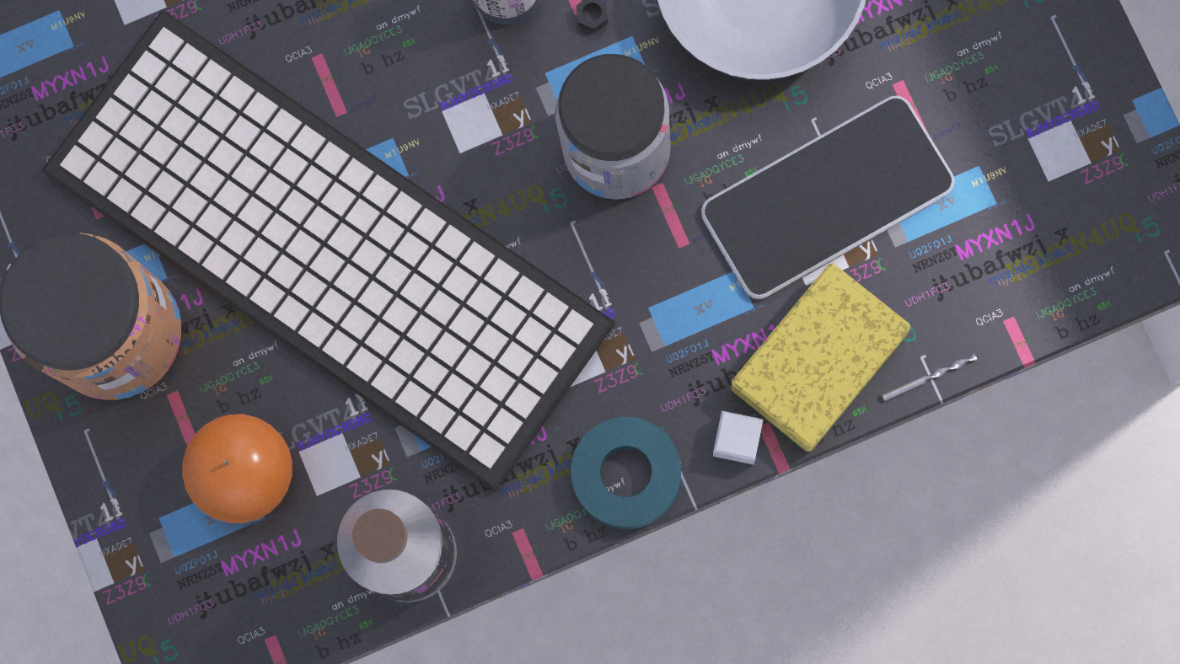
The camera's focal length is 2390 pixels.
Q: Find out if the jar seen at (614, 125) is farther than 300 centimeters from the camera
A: nope
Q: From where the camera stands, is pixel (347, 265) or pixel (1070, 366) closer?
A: Looks like pixel (347, 265).
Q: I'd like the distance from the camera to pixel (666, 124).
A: About 144 centimeters from the camera.
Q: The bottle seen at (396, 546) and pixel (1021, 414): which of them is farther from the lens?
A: Pixel (1021, 414), by depth.
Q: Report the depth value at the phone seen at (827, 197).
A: That's 151 centimeters.
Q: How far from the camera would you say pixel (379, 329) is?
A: It's 150 centimeters away.
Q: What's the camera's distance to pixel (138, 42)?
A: Around 154 centimeters.
